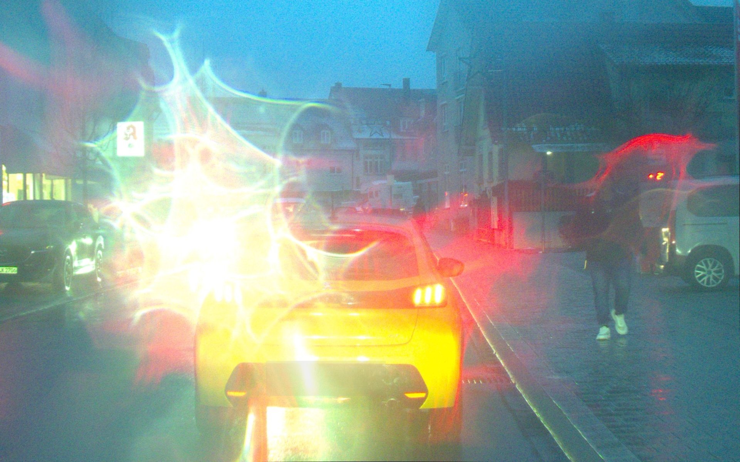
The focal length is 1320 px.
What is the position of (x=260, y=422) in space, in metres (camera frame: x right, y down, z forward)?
(-0.61, 1.12, 7.59)

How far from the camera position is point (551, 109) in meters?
53.9

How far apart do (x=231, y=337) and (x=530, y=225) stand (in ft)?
113

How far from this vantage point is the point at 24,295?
74.2ft

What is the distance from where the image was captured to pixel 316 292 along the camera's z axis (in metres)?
7.70

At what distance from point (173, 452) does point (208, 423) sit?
0.38 metres

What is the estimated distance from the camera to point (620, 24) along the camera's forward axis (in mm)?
57094

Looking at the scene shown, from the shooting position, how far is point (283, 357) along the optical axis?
7.64 meters

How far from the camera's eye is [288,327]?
302 inches

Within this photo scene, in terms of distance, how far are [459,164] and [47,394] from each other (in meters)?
61.9

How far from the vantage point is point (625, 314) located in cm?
1425

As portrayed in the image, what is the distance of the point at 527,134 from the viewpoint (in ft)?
173

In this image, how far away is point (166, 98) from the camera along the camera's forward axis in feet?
233

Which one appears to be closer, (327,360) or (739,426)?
(327,360)

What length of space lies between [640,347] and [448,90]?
61.7 m

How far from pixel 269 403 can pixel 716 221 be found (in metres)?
14.1

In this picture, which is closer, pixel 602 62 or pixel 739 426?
pixel 739 426

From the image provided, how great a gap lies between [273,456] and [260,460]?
0.08 metres

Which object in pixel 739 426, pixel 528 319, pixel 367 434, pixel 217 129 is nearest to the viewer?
pixel 367 434

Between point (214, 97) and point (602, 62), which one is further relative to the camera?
point (602, 62)

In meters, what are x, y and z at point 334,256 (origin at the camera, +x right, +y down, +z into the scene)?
(-0.20, 0.18, 7.90)

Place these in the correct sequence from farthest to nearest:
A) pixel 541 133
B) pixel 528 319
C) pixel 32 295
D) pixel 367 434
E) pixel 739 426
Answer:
pixel 541 133
pixel 32 295
pixel 528 319
pixel 739 426
pixel 367 434

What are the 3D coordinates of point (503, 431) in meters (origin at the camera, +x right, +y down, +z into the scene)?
(0.91, 1.37, 8.84)
